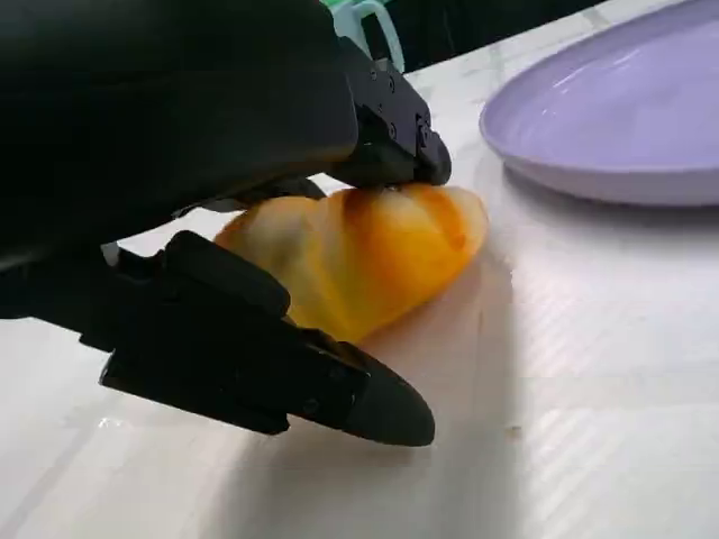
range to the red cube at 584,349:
Not in the image.
depth reading for the bread at 360,258:
13.2 centimetres.
the surface at 484,290 ↔ the surface at 333,455 distance:
7.8 centimetres.
the surface at 115,164 / the surface at 280,257 distance:
7.1 centimetres.
